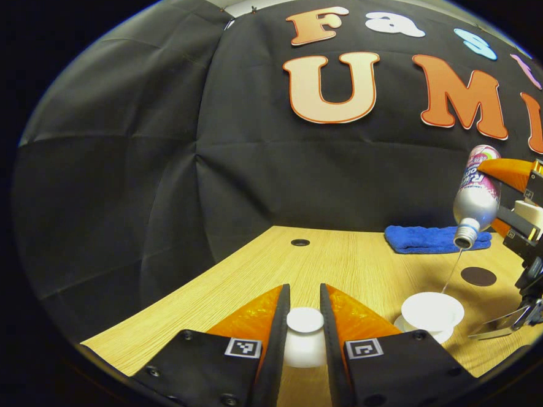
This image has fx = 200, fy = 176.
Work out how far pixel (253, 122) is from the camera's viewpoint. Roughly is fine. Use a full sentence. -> Relative to the camera, pixel (253, 122) sits at a depth of 0.62 m.
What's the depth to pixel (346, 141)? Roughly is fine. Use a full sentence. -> The z-distance from the camera to pixel (346, 141) is 0.54 m.
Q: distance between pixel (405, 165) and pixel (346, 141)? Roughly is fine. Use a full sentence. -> The Euclidean distance from pixel (405, 165) to pixel (346, 141) measures 0.20 m.
